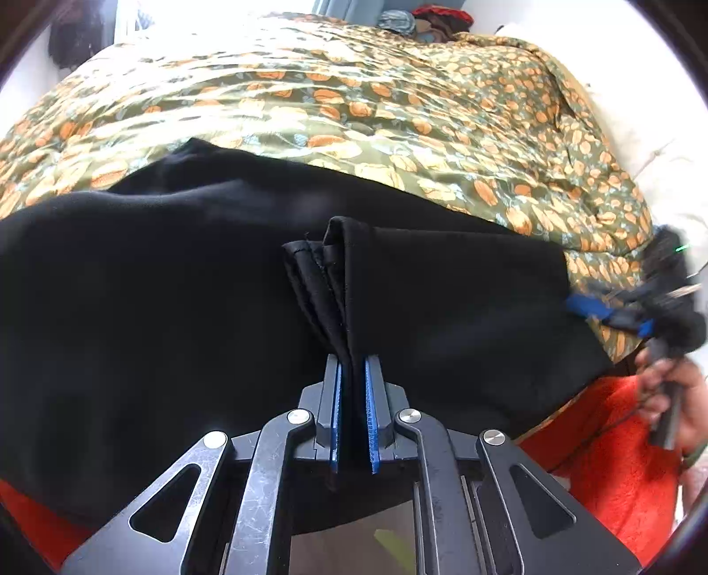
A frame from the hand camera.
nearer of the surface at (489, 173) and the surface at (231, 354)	the surface at (231, 354)
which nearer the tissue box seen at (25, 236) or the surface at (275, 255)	not in view
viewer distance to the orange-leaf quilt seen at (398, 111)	14 in
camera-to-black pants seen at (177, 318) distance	4 in
